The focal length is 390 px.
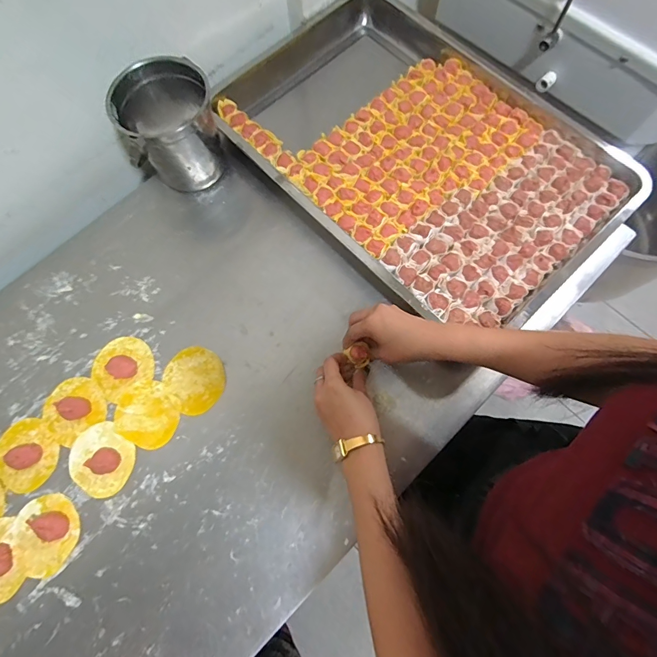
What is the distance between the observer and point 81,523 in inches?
18.71

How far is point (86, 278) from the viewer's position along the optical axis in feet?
1.895

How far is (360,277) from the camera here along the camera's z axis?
0.570 m

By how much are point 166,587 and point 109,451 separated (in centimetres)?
17.8

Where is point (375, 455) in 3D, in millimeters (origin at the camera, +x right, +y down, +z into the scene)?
(50, 134, 412)

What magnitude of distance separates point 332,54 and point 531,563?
2.595 feet

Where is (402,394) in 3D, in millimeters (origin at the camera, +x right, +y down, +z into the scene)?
(98, 88, 516)

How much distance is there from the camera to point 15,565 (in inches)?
18.21

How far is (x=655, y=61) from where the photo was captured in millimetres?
565

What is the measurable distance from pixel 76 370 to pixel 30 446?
10.6 cm

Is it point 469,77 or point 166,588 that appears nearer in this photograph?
point 166,588

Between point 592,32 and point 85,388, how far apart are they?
912mm

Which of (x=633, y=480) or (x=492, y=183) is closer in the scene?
(x=633, y=480)

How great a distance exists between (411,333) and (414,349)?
0.018 m

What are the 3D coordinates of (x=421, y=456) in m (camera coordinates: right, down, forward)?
(0.119, 0.163, 0.494)

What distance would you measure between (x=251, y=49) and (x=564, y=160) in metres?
0.533

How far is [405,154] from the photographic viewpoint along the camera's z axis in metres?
0.594

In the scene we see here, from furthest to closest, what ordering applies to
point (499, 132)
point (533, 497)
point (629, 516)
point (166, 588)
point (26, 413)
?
point (499, 132) > point (26, 413) > point (166, 588) > point (533, 497) > point (629, 516)

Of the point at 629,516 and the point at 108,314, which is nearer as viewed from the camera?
the point at 629,516

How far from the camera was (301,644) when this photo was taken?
1.112m

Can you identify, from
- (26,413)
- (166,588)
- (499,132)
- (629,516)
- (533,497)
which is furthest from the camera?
(499,132)

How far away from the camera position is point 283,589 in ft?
1.480

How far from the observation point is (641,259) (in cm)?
77.5
